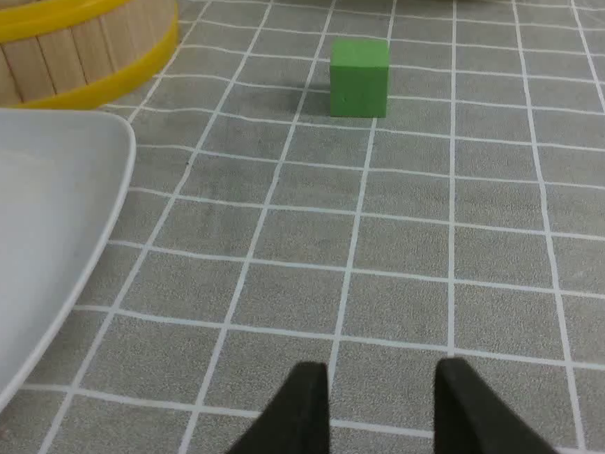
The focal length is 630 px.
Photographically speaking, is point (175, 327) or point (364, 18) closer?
point (175, 327)

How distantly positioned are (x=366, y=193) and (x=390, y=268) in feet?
0.174

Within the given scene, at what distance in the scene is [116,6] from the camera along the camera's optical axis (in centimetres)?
35.7

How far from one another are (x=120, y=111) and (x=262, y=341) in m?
0.187

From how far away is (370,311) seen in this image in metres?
0.258

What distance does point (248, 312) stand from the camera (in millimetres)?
260

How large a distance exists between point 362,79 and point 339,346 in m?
0.171

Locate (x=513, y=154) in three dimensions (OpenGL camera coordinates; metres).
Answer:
(0.114, 0.039, -0.338)

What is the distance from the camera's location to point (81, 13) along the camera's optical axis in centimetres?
34.5

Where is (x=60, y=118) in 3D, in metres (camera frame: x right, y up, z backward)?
(-0.120, 0.054, -0.326)

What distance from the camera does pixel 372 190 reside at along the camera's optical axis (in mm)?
317

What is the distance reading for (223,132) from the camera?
0.355 metres

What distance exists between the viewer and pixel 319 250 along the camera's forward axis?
28.6 cm

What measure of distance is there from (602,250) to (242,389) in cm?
17.5

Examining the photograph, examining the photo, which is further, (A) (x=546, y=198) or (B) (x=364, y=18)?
(B) (x=364, y=18)

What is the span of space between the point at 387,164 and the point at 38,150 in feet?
0.572

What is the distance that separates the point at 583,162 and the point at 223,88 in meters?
0.212

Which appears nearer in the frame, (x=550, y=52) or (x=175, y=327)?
(x=175, y=327)

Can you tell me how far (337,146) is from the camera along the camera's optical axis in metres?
0.345

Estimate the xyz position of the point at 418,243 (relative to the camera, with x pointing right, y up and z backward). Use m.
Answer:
(0.053, -0.007, -0.288)

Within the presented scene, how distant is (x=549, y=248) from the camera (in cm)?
28.5
